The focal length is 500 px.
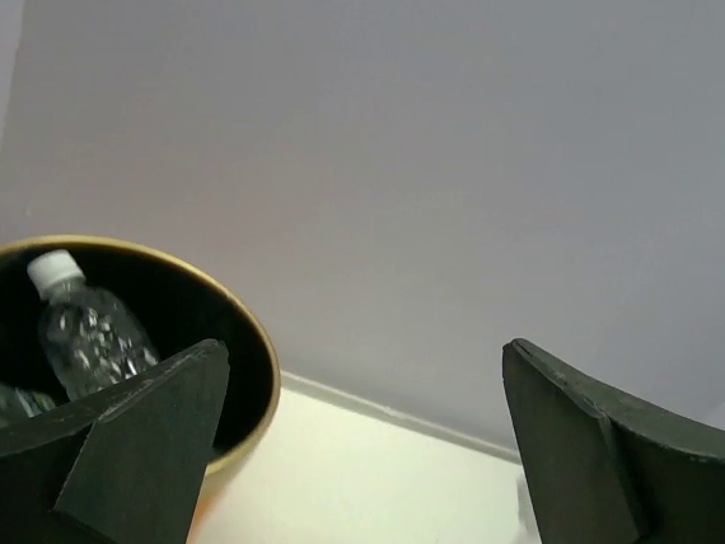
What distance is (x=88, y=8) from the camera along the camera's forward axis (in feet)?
1.701

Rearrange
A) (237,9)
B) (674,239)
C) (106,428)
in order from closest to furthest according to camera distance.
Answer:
1. (106,428)
2. (237,9)
3. (674,239)

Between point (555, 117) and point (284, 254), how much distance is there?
0.381m

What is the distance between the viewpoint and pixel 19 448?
0.071 meters

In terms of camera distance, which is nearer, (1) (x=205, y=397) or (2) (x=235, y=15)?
(1) (x=205, y=397)

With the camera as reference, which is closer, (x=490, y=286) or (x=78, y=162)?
(x=78, y=162)

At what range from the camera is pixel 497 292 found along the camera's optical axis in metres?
0.726

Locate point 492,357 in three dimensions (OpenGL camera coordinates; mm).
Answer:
(212, -140, -797)

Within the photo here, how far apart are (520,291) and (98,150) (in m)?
0.582

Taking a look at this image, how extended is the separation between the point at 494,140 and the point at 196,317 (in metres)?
0.399

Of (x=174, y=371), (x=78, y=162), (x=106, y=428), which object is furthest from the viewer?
(x=78, y=162)

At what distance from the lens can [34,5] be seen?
1.688 feet

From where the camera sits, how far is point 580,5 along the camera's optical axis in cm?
51.9

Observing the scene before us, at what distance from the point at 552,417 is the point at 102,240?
0.388m

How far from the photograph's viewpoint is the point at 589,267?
2.327 feet

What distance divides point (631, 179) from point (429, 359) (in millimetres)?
389

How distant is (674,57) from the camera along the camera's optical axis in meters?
0.548

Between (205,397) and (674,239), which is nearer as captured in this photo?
(205,397)

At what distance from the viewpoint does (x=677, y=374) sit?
2.761ft

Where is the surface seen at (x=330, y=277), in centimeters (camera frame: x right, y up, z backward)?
(-4.5, -0.8, -70.0)

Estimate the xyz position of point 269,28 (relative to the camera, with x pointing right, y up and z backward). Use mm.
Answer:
(-97, 255, -532)

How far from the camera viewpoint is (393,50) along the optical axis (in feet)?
1.789

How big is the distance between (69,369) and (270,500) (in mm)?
333
